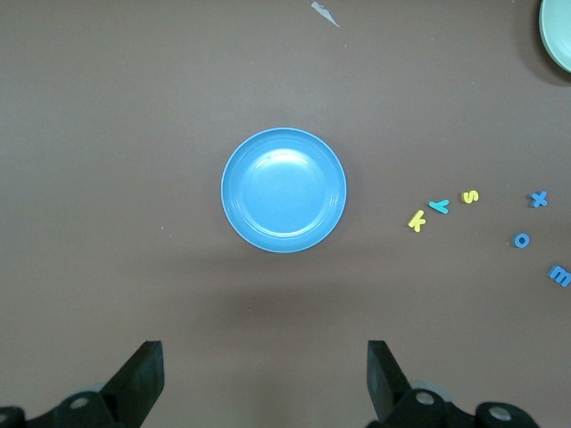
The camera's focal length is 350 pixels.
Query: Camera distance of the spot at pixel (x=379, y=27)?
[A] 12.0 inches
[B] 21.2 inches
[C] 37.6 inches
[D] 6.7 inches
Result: B
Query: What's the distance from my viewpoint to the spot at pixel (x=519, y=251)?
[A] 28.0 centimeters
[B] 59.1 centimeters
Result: B
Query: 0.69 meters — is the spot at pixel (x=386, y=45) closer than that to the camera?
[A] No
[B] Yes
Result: B
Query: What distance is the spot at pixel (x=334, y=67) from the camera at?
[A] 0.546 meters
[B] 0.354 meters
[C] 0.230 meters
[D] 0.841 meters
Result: A
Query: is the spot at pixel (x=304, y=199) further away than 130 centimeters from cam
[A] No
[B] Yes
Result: A
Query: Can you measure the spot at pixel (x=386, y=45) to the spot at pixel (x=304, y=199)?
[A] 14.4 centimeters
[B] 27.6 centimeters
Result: B
